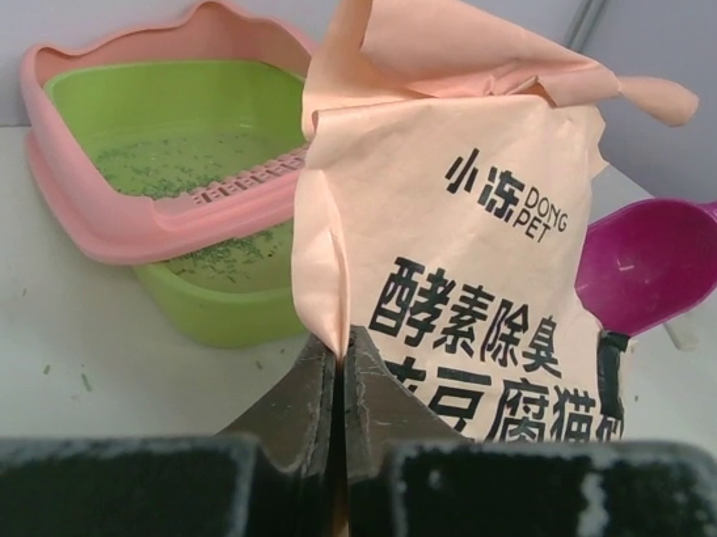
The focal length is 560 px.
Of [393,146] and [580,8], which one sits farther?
[580,8]

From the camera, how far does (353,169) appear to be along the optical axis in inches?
5.00

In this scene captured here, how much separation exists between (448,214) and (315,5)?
60.7 centimetres

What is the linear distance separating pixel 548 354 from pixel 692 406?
38.2 cm

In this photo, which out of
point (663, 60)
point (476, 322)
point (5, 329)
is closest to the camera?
point (476, 322)

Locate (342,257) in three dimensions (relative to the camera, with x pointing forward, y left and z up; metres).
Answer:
(0.121, 0.003, 0.002)

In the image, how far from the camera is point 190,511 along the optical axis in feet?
0.102

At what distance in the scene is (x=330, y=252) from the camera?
12.0cm

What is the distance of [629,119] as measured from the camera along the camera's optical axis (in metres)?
0.875

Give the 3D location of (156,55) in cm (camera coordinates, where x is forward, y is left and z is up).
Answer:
(60.2, 21.8, 23.0)

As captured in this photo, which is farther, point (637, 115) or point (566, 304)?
point (637, 115)

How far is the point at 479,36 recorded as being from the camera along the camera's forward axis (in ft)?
0.455

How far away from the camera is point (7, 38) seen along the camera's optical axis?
540mm

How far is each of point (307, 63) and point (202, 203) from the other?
223 millimetres

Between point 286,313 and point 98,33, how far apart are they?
0.392 m

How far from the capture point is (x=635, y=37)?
847mm

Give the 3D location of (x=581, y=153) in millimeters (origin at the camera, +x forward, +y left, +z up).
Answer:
(192, -75, 39)

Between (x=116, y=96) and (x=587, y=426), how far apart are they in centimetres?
54.8

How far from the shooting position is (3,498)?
3.1 centimetres

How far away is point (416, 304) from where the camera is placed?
6.00 inches

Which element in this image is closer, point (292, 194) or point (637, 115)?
point (292, 194)

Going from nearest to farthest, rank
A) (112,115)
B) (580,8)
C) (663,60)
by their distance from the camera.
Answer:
(112,115), (663,60), (580,8)

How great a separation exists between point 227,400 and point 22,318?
0.530 ft
